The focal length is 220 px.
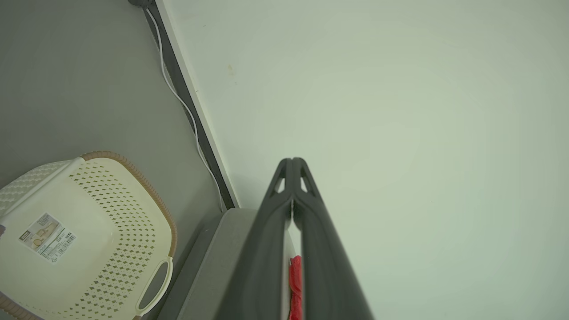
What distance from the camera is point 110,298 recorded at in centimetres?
34.6

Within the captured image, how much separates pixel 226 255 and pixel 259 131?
1.187 ft

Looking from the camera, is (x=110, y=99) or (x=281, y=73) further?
(x=281, y=73)

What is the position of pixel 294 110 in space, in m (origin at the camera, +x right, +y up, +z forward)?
(0.031, 0.122, 0.620)

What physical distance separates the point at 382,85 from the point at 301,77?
0.20 meters

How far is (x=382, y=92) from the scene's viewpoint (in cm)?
54.8

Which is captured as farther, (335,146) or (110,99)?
(335,146)

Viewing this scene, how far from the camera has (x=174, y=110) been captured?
0.62 meters

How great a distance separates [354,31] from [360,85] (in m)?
0.13

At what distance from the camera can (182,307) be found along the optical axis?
0.47m

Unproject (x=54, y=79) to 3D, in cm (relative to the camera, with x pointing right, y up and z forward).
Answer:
(-37.7, 12.1, 33.9)

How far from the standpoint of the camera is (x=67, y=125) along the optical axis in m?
0.36

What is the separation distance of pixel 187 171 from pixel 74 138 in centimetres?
31.4

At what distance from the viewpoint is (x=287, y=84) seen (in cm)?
57.2

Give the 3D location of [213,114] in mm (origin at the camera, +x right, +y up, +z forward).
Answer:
(-214, 117, 667)

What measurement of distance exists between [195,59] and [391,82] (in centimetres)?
49.4

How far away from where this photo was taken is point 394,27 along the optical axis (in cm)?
45.1

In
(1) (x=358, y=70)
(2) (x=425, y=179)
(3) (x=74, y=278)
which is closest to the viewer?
(3) (x=74, y=278)

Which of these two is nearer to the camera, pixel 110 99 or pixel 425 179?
pixel 110 99

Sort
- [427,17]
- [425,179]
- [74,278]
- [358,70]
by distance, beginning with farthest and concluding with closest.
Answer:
1. [425,179]
2. [358,70]
3. [427,17]
4. [74,278]

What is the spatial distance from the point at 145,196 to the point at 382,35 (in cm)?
57.0

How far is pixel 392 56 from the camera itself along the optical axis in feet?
1.60

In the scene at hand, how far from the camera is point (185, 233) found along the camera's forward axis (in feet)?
2.08
